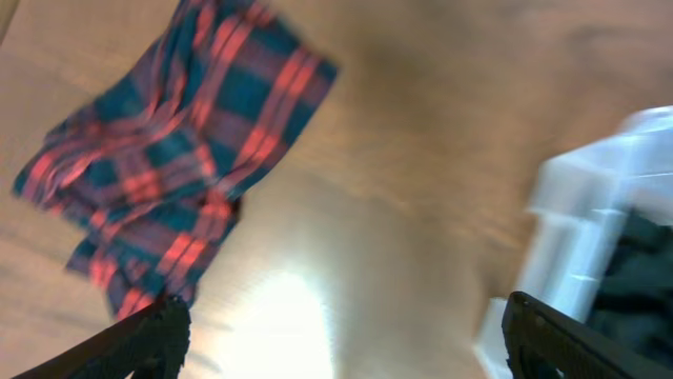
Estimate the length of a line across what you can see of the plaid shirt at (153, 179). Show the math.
True size ≈ 35.9 cm
Endpoints: (76, 269), (285, 26)
Size in pixels = √((285 − 76)² + (269 − 26)²) = 321 px
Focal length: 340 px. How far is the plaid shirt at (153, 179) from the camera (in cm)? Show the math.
Distance = focal length × true size / size in pixels = 340 × 35.9 / 321 = 38.0 cm
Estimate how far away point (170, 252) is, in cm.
35.0
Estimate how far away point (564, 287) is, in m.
0.25
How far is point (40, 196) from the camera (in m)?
0.36
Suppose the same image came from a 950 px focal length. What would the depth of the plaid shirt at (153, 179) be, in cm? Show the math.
Distance = focal length × true size / size in pixels = 950 × 35.9 / 321 = 106.2 cm
